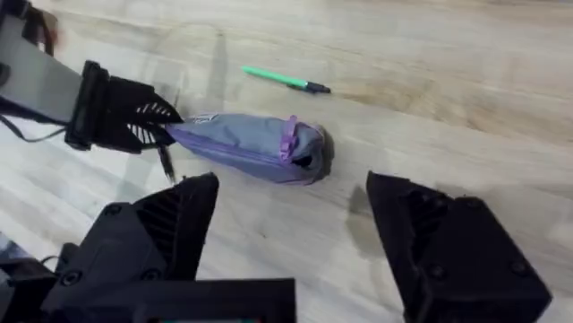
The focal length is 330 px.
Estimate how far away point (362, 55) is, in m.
0.43
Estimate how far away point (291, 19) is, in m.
0.48
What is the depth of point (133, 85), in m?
0.42
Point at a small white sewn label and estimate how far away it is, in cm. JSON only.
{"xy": [203, 117], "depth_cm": 44.9}
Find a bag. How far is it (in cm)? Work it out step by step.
Position in the image: (271, 147)
Edge pixels: (185, 146), (322, 151)
Size in pixels = sqrt((322 - 185)**2 + (151 - 146)**2) = 137 px
Real size ~ 17.1 cm
Depth = focal length * real size / size in pixels = 330 * 17.1 / 137 = 41.2 cm
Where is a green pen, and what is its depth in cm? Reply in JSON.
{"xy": [297, 83], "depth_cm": 45.3}
